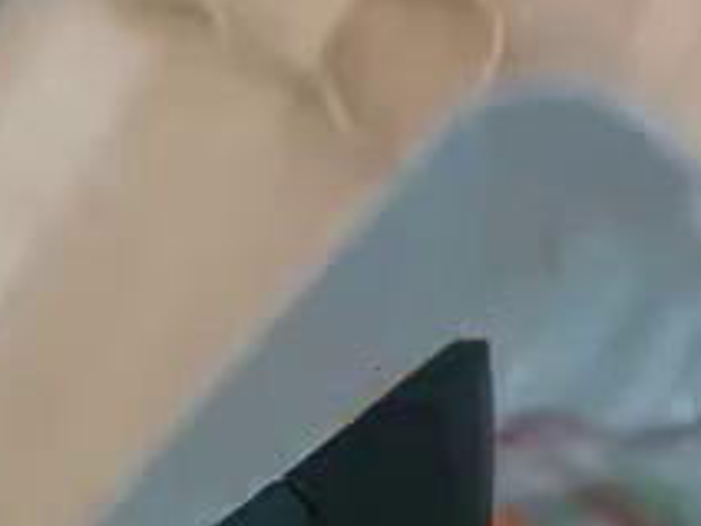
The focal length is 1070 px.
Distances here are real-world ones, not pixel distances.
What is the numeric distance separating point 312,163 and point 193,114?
0.131 ft

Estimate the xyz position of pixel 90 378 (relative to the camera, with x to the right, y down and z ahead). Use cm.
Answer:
(-6.6, 3.0, 30.1)

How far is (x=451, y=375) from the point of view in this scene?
96mm

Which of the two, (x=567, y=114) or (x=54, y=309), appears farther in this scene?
(x=54, y=309)

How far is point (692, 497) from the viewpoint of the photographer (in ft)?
0.782

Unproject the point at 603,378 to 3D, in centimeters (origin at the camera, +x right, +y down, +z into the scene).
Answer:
(6.1, 2.8, 25.2)

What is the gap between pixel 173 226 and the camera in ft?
0.993

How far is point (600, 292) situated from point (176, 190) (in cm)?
12.1

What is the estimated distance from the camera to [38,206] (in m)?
0.319

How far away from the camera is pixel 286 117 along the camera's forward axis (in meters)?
0.299

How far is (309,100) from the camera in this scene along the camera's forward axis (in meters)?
0.298

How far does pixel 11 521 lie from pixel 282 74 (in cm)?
13.5

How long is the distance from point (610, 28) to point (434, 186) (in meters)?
0.098

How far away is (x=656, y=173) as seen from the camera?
194 mm

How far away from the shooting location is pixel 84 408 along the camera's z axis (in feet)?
0.982

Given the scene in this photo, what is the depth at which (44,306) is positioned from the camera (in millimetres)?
311

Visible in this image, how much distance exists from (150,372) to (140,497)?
0.090m

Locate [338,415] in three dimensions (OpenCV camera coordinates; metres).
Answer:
(-0.001, 0.033, 0.239)

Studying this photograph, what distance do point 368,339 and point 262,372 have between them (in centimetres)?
2.8
